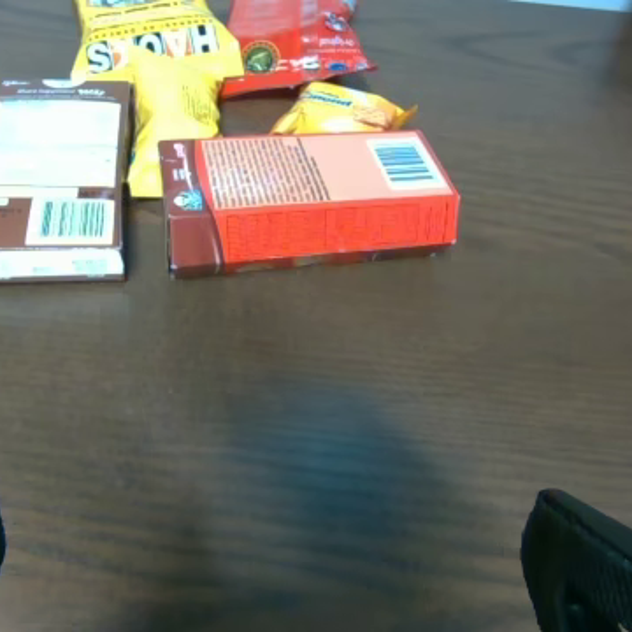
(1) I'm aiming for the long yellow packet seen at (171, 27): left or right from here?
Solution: Left
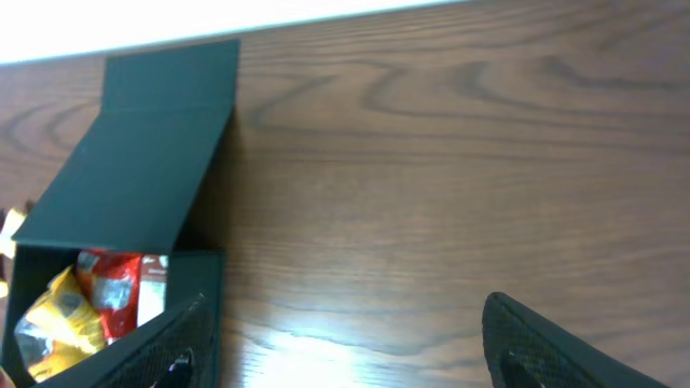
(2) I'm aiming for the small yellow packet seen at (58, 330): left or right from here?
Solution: Left
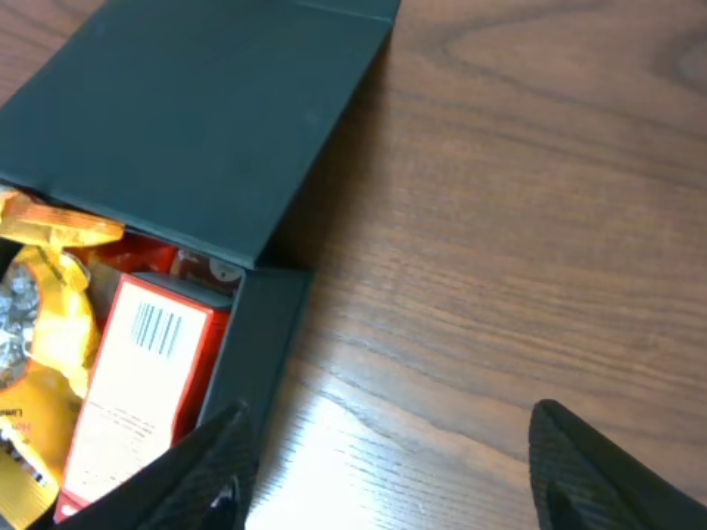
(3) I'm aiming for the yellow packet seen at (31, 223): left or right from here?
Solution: Left
